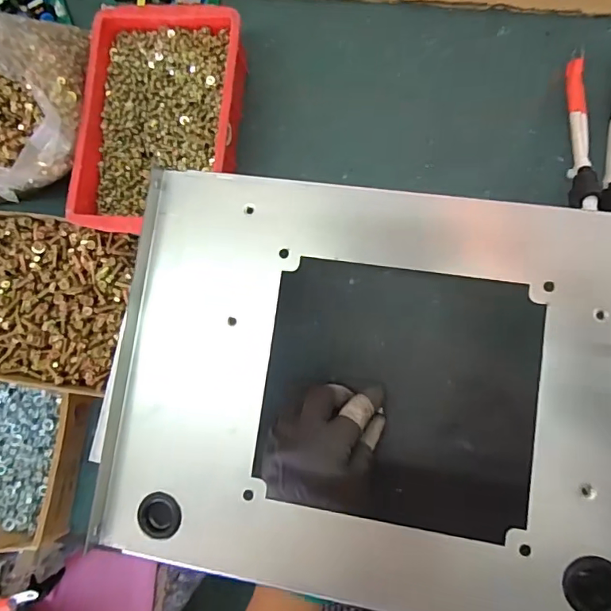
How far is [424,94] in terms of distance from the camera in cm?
43.4

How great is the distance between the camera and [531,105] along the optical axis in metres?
0.415

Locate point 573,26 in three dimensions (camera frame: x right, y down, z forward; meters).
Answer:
(0.238, -0.249, 0.420)

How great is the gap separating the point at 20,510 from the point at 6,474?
0.034 meters

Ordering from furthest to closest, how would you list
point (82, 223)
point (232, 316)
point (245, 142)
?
1. point (245, 142)
2. point (82, 223)
3. point (232, 316)

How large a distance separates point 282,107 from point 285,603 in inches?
15.90

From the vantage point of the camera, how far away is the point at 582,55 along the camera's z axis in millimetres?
413

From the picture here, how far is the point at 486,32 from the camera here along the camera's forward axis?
0.428 meters

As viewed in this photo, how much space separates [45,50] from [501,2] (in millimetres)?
405

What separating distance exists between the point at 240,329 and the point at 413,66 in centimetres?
31.0

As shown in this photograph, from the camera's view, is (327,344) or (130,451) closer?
(130,451)

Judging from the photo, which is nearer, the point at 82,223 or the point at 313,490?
the point at 313,490

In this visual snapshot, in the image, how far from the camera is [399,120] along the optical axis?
43.7cm

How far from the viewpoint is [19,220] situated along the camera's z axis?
42.4 cm

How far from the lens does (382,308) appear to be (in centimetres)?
42.7

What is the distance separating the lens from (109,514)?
0.293m

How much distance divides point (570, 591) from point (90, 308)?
1.251 feet

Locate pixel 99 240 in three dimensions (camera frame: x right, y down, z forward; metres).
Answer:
(-0.178, -0.058, 0.413)

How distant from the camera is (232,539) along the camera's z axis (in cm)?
30.6

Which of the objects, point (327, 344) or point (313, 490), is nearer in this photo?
point (313, 490)

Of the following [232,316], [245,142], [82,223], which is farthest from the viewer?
[245,142]

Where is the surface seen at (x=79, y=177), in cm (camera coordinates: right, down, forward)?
(-19.5, -11.1, 40.9)

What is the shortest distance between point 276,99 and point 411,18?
147mm
